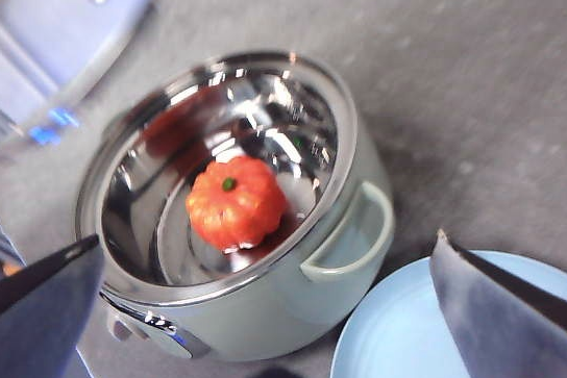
The breadth of the pumpkin is about 3.1 inches.
